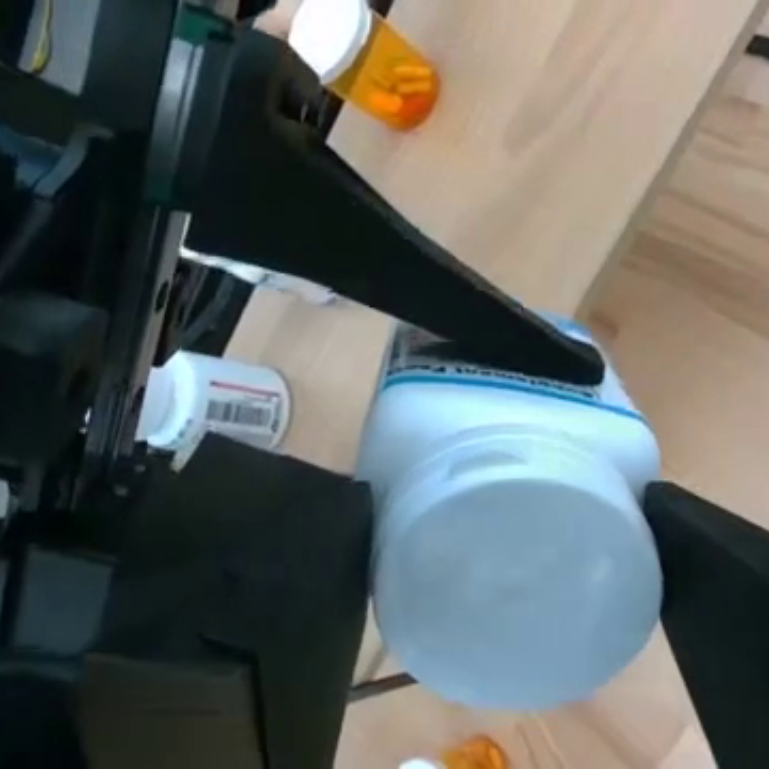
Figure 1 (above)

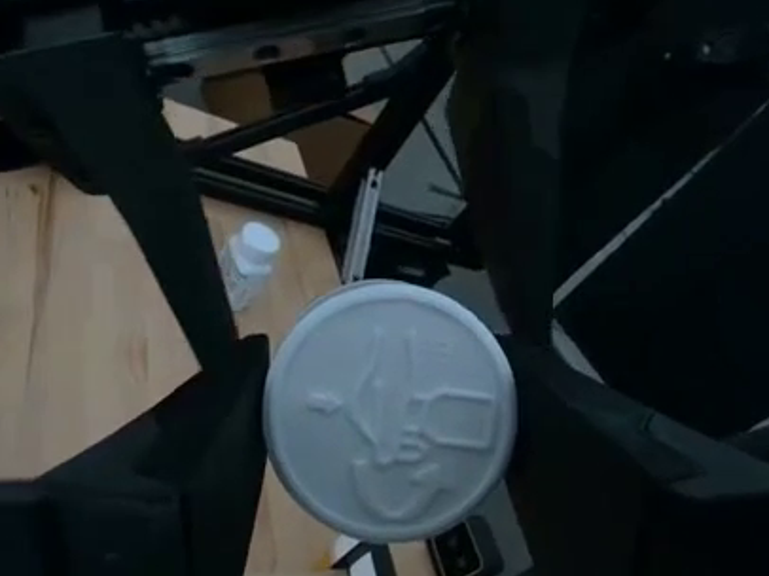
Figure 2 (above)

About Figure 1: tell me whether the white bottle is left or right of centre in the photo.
Right.
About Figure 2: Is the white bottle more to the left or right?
Left.
